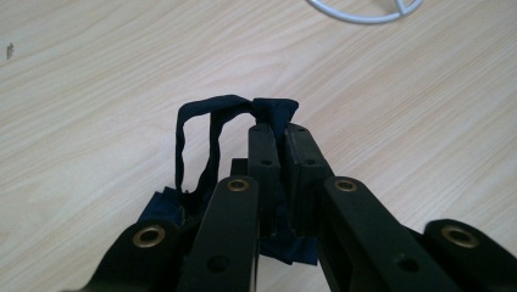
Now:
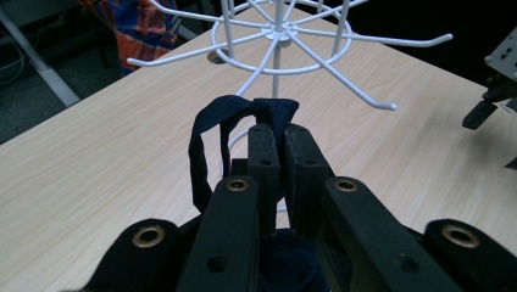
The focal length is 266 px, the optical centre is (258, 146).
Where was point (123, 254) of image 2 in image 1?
on the gripper
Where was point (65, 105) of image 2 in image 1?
out of view
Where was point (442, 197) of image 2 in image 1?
out of view
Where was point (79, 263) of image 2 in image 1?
[104, 25]
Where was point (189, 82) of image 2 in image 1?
out of view
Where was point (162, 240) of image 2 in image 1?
on the gripper
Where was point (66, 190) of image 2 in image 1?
out of view
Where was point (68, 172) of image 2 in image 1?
out of view
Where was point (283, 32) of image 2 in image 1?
out of view
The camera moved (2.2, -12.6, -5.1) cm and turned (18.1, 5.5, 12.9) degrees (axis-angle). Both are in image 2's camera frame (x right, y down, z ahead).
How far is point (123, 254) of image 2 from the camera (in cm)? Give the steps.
Same point in image 1: it moves with the camera, so can't triangulate
Estimated depth ≈ 5.5 cm
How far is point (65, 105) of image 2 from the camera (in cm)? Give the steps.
Same point in image 1: out of view, so can't triangulate
Estimated depth ≈ 122.2 cm
